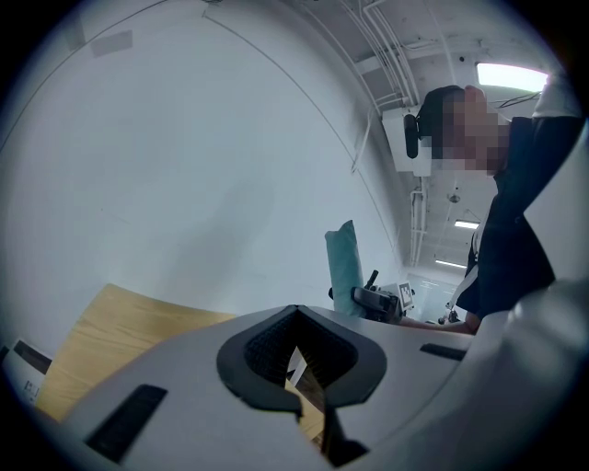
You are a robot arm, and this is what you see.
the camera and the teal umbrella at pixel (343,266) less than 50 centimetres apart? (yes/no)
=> Yes.
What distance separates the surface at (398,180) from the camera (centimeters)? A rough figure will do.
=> Roughly 221 centimetres.
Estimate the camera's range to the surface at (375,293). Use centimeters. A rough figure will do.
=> Roughly 23 centimetres.
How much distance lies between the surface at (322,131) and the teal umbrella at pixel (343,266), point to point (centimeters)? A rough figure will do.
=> Roughly 99 centimetres.
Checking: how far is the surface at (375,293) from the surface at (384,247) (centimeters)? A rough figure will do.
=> Roughly 237 centimetres.
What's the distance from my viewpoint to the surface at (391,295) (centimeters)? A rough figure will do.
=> Roughly 26 centimetres.
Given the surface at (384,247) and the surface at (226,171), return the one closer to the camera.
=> The surface at (226,171).
